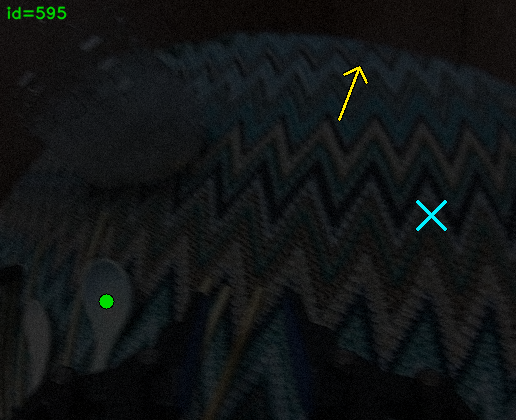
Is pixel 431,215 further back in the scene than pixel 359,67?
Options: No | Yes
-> No
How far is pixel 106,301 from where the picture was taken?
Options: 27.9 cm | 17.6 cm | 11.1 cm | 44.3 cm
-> 17.6 cm
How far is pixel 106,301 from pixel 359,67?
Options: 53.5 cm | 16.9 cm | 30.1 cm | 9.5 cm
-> 30.1 cm
